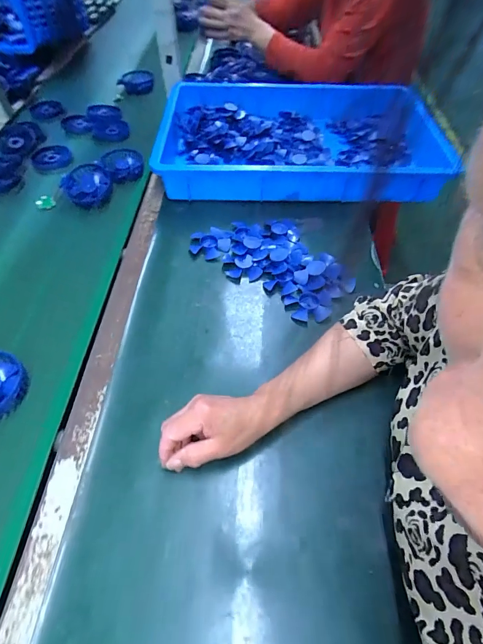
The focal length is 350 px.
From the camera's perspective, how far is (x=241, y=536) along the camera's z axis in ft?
1.193

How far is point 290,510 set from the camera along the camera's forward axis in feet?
1.242

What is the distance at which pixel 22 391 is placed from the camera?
0.443m

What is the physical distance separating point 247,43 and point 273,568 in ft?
3.932

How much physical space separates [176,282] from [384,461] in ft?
1.262

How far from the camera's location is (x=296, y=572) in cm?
34.6

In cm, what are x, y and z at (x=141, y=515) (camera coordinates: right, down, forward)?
(-10.6, 20.3, 36.9)

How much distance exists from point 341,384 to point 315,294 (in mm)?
164

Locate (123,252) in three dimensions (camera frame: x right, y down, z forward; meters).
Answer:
(-0.206, -0.122, 0.615)

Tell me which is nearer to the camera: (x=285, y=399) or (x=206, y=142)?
(x=285, y=399)

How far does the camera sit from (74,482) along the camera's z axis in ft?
1.277

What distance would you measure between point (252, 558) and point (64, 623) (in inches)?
7.00

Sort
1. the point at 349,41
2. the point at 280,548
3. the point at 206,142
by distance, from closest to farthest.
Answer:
the point at 280,548, the point at 206,142, the point at 349,41

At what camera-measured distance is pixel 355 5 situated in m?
0.793

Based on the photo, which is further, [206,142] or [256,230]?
[206,142]

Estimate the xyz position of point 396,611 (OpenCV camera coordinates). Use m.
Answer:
(0.142, 0.265, 0.322)

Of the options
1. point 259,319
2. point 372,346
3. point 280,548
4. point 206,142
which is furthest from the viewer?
point 206,142

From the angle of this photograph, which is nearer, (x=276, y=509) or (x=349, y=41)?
(x=276, y=509)

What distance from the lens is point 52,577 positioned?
33.8 cm

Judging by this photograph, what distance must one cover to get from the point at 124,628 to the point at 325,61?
115.9 cm

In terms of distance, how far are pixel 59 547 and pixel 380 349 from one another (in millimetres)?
408

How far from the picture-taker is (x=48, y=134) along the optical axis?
81.8 cm

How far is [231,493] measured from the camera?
1.269 ft
